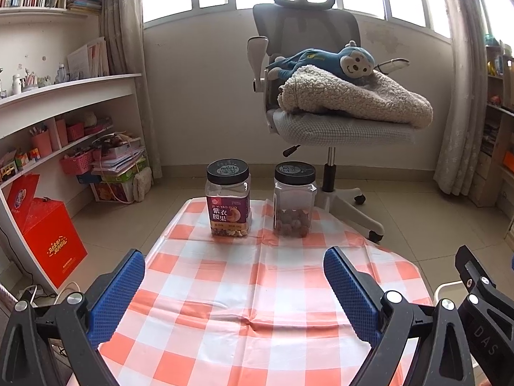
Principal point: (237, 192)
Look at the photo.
Input: Please state where the purple label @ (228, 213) is relative to the camera as three numbers (x, y, z) in cm, using axes x right, y down, z forward.
Output: (-1.5, 5.4, 50.4)
